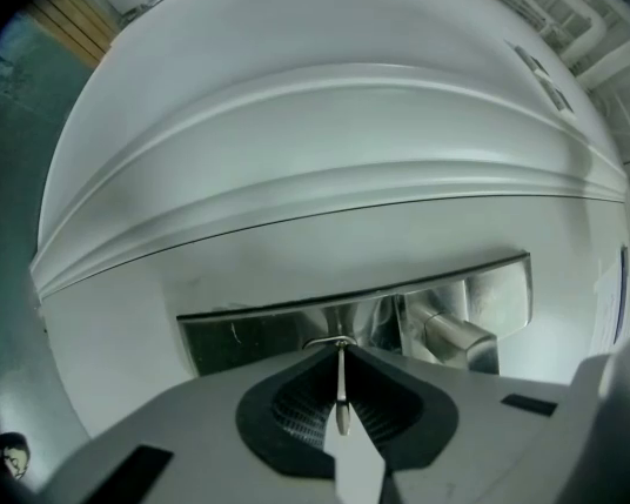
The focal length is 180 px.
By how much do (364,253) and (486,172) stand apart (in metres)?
0.133

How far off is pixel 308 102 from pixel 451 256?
15.2 cm

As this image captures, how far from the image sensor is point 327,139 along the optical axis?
0.361ft

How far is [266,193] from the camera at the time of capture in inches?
4.73

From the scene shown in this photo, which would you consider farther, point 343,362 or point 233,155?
point 233,155

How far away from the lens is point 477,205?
110mm

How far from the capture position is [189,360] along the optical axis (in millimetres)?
121

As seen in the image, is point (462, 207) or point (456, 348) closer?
point (456, 348)

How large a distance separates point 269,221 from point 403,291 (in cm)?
10.1

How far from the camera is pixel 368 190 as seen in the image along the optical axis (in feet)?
0.381

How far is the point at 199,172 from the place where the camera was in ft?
0.389

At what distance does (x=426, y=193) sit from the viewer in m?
0.114

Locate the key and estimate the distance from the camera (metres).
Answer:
[339, 391], 0.091 metres

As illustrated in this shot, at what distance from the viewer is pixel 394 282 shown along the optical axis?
11.1 cm

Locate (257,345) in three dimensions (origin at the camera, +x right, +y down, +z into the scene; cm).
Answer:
(-4.0, 6.3, 11.0)

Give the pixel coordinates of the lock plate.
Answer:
[250, 334]

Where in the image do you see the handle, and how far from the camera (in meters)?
(458, 336), 0.066 meters

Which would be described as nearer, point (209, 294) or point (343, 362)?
point (343, 362)

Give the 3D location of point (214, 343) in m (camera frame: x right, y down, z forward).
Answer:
(-0.075, 0.065, 0.113)

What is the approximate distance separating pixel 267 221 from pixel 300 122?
72 millimetres
